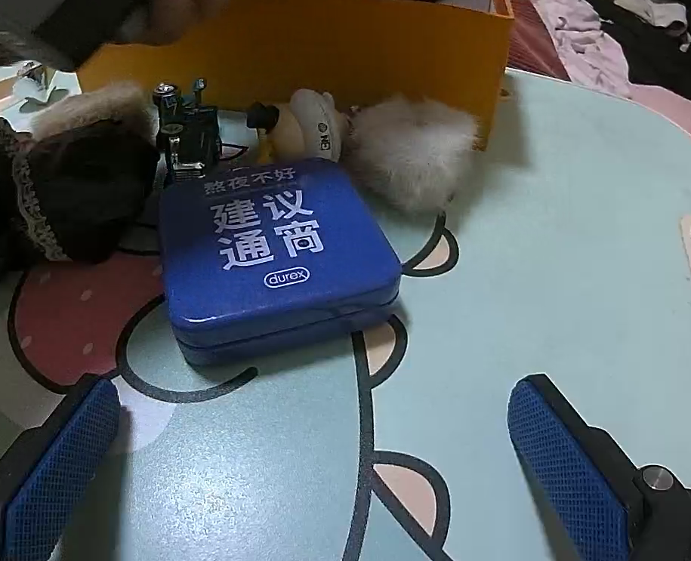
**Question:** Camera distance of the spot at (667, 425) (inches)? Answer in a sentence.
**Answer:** The distance from the camera to the spot at (667, 425) is 5.5 inches.

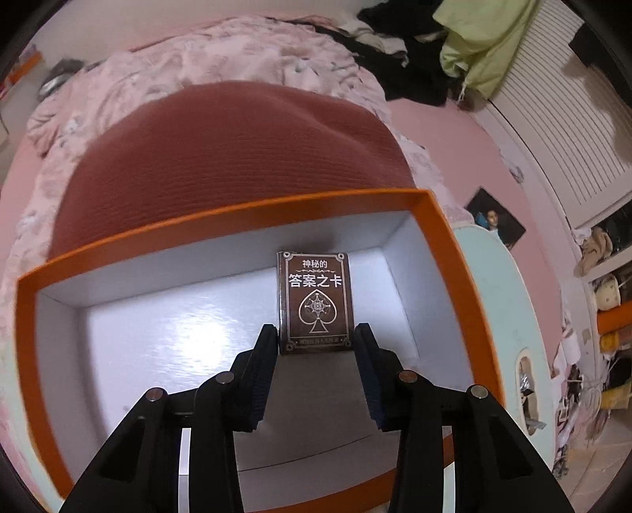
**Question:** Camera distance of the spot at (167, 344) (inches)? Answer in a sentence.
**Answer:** The distance from the camera to the spot at (167, 344) is 4.6 inches.

